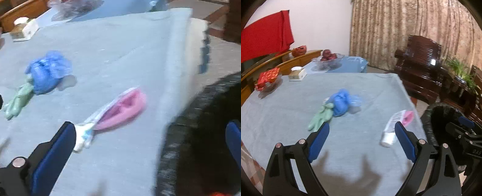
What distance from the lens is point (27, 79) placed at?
14.57 inches

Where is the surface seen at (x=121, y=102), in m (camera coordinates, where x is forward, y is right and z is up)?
(0.262, 0.001, -0.006)

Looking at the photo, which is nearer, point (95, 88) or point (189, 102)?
point (189, 102)

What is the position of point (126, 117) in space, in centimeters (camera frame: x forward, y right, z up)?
(26.5, 0.8, -2.7)

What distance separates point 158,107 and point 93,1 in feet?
2.120

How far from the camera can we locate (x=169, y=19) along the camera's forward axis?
0.428 meters

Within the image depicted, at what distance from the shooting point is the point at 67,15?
29.45 inches

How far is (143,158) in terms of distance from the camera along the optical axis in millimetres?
227

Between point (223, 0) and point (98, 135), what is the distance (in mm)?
2196

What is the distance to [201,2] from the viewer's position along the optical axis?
183.7 centimetres

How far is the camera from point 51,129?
307 millimetres

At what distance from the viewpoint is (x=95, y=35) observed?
1.670ft

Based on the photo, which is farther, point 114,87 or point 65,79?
point 65,79

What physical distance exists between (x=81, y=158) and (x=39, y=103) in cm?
17.3

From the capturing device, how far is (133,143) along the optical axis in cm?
24.7

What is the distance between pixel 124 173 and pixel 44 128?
0.557 feet

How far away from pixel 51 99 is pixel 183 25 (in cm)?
33.6

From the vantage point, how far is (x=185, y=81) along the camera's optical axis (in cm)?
30.1

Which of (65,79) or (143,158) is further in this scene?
(65,79)

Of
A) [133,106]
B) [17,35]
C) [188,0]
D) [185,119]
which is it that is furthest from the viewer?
[188,0]

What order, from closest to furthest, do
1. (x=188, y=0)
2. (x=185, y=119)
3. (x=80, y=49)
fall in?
(x=185, y=119) → (x=80, y=49) → (x=188, y=0)

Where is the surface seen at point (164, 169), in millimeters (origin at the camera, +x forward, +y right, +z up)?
(184, 43, -77)

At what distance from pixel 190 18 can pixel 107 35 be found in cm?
22.5
